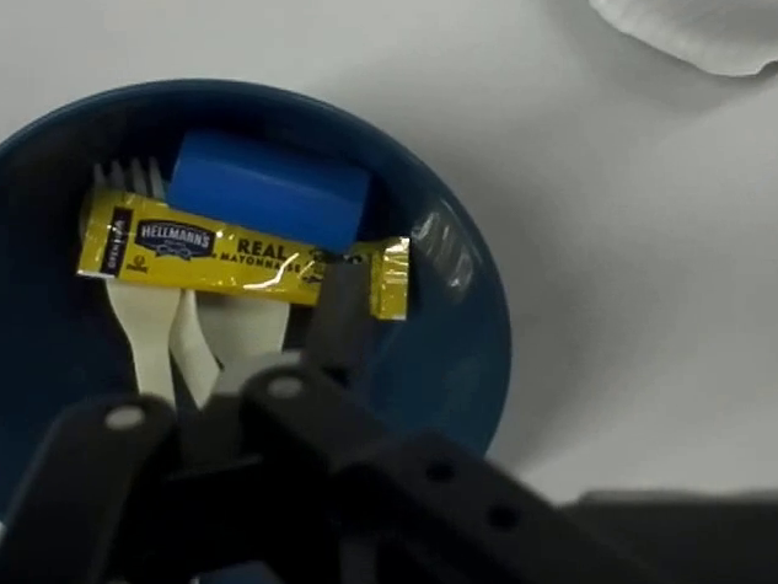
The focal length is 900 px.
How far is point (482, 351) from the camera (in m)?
0.290
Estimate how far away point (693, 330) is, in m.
0.350
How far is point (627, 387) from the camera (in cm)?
35.7
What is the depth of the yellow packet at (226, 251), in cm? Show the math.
True span ≈ 10.8 cm
Edges: (85, 230), (407, 280)
Apparent span = √((407 - 85)² + (280 - 230)²) = 326 px
Distance from the camera = focal length × true span / apparent span = 900 × 10.8 / 326 = 29.8 cm
